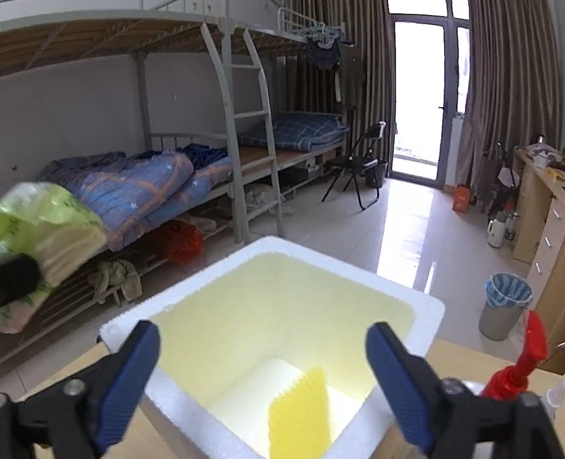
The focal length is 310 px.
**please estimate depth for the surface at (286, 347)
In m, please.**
0.30 meters, roughly.

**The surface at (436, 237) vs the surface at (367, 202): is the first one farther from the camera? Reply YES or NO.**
NO.

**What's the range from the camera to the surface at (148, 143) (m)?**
It's about 2.29 meters away.

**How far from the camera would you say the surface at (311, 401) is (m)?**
Close to 0.25 meters.

